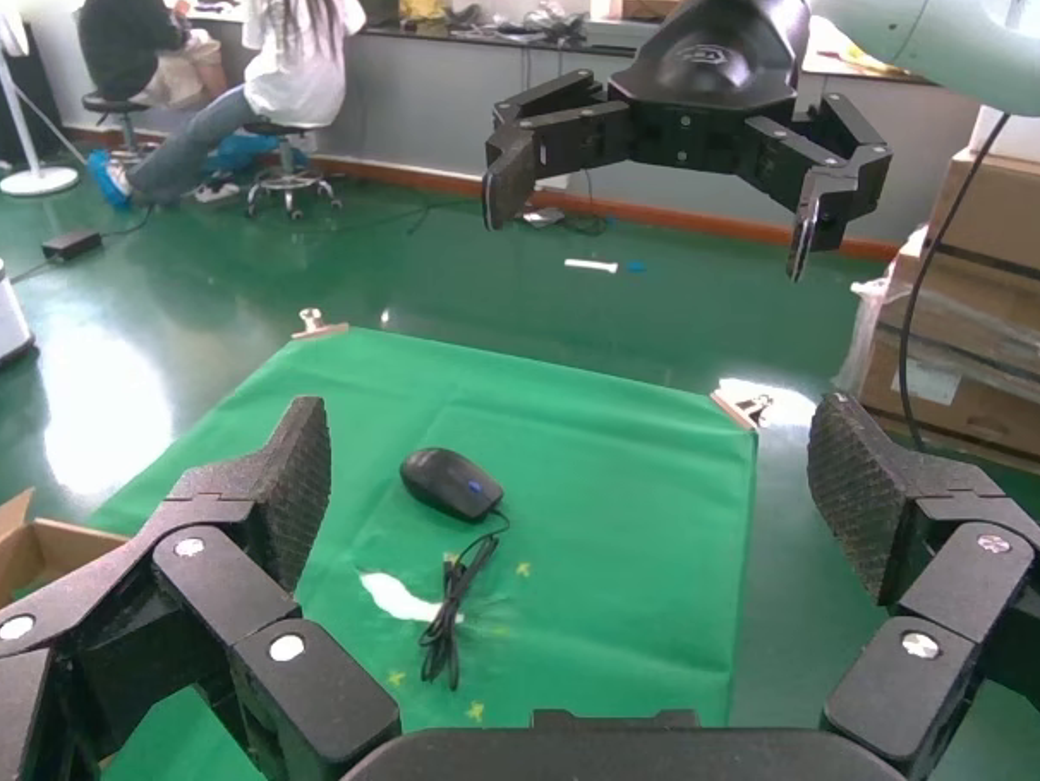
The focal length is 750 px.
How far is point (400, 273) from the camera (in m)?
3.15
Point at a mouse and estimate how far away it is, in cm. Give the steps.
Location: (448, 481)
Endpoints: (406, 460), (496, 505)
Apparent size = sqrt((496 - 406)^2 + (505 - 460)^2) = 101 px
Actual size: about 9.8 cm
Depth = focal length * actual size / apparent size = 750 * 9.8 / 101 = 72.8 cm
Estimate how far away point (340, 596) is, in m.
0.62
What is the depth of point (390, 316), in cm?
285.0
